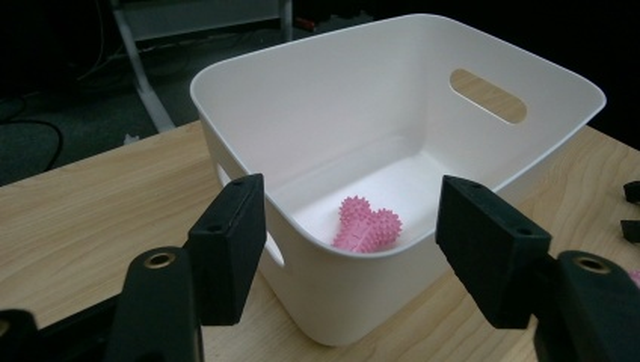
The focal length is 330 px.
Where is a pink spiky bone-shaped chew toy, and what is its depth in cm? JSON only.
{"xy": [370, 228], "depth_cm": 28.2}
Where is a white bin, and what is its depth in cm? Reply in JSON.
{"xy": [337, 113], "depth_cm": 33.1}
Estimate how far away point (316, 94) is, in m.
0.301
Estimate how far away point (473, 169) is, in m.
0.351
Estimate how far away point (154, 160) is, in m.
0.360
